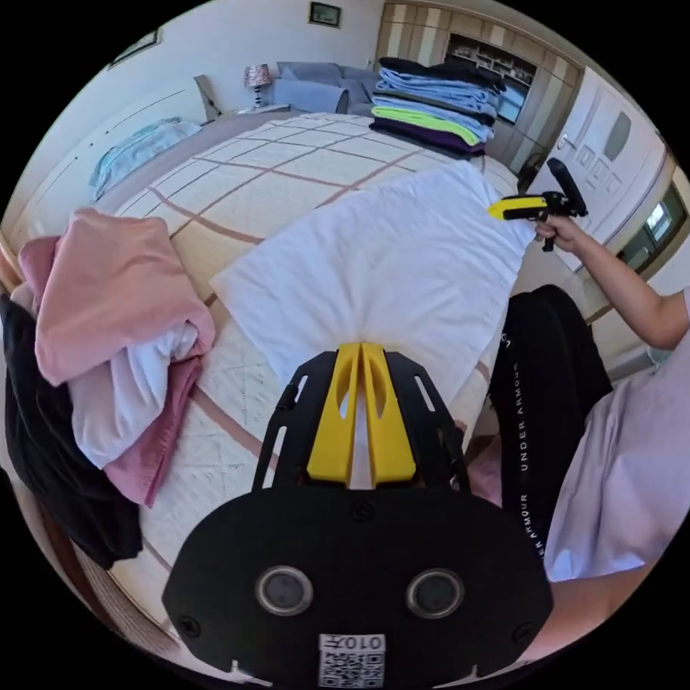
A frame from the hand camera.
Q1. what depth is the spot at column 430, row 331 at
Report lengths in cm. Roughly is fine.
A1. 18 cm.

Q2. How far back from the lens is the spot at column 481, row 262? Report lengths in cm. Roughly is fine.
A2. 23 cm.

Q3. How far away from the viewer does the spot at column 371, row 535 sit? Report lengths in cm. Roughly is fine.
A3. 4 cm.

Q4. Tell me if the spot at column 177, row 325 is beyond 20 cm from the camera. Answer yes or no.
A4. No.

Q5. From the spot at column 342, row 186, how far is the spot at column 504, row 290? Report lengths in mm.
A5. 279 mm.

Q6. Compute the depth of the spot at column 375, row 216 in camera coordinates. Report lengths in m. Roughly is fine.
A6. 0.23 m.

